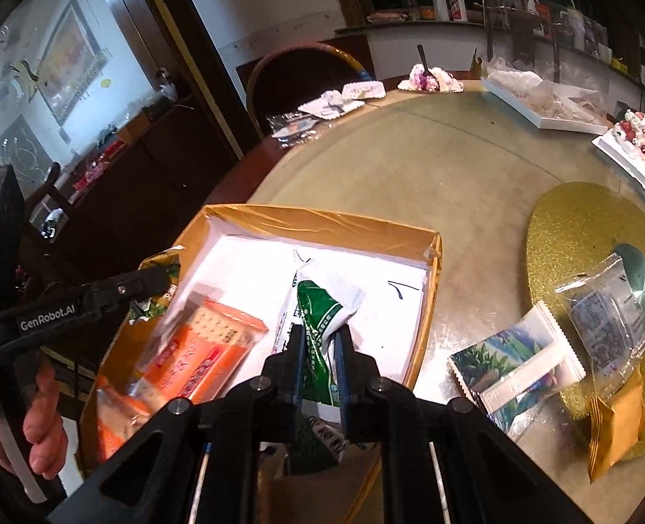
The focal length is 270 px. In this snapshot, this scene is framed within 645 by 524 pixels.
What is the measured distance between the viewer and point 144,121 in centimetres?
77.7

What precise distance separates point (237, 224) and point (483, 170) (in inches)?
11.84

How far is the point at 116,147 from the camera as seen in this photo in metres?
0.76

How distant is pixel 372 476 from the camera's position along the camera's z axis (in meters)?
0.09

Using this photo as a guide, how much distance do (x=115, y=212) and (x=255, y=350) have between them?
904mm

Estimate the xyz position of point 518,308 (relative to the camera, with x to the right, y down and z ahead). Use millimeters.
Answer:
(168, 39, 179)

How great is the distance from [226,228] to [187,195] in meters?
0.97

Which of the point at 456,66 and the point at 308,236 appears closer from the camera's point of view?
the point at 308,236

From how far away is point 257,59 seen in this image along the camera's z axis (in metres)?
1.17

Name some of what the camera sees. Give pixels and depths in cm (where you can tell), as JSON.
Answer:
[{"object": "gold round mat", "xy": [579, 224]}, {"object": "chair", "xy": [303, 82], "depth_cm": 122.7}, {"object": "white-and-green sachet", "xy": [320, 306], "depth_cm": 12.0}, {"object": "tea-picture packet", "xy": [514, 366], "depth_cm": 11.8}, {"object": "white tray", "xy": [544, 99]}, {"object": "orange cracker pack", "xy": [200, 349], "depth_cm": 16.7}]

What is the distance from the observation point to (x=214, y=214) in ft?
0.83

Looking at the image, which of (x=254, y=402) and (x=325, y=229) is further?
(x=325, y=229)

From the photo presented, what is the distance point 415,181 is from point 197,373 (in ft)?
0.98

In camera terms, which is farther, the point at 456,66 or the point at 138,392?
the point at 456,66

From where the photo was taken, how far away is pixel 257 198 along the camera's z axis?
36.5 centimetres

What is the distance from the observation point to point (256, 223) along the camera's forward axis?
240mm

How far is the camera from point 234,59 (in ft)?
3.87

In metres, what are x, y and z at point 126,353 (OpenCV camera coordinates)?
(-0.182, 0.084, 0.186)
